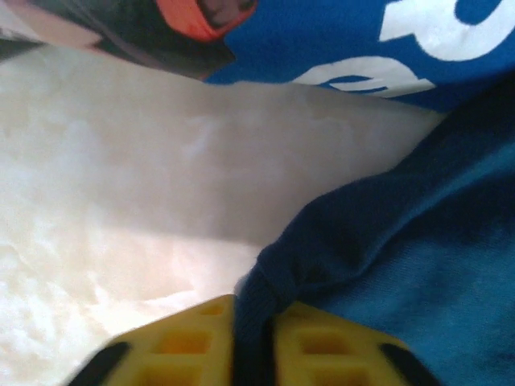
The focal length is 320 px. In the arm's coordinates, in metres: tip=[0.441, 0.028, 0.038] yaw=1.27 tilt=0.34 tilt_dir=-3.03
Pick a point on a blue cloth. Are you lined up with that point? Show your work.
Blue cloth: at (430, 54)
Going straight down, the gripper lands at: (254, 311)
Offset right in the picture ≈ 0.039 m
Offset up in the picture ≈ 0.068 m
Picture right, in the arm's axes = (cos(yaw), sin(yaw)) = (cos(1.27), sin(1.27)) = (0.296, 0.955)
Picture up, in the arm's axes = (-sin(yaw), cos(yaw)) = (-0.955, 0.296)
Move = offset right · picture right + offset up · picture up = 0.039 · (0.296, 0.955) + 0.068 · (-0.955, 0.296) = (-0.053, 0.057) m
Target = tip + move = (0.441, 0.028) + (-0.053, 0.057) = (0.388, 0.085) m
Distance to move = √((-0.053)² + 0.057²) = 0.078 m
Lined up (within 0.02 m)? 0.078 ≥ 0.02, so no
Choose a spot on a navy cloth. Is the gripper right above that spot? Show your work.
Navy cloth: at (403, 252)
Going straight down, the gripper lands at: (254, 311)
Offset right in the picture ≈ 0.044 m
Offset up in the picture ≈ 0.016 m
Picture right, in the arm's axes = (cos(yaw), sin(yaw)) = (cos(1.27), sin(1.27)) = (0.296, 0.955)
Picture up, in the arm's axes = (-sin(yaw), cos(yaw)) = (-0.955, 0.296)
Move = offset right · picture right + offset up · picture up = 0.044 · (0.296, 0.955) + 0.016 · (-0.955, 0.296) = (-0.002, 0.047) m
Target = tip + move = (0.441, 0.028) + (-0.002, 0.047) = (0.439, 0.075) m
Distance to move = √((-0.002)² + 0.047²) = 0.047 m
Lined up (within 0.02 m)? 0.047 ≥ 0.02, so no
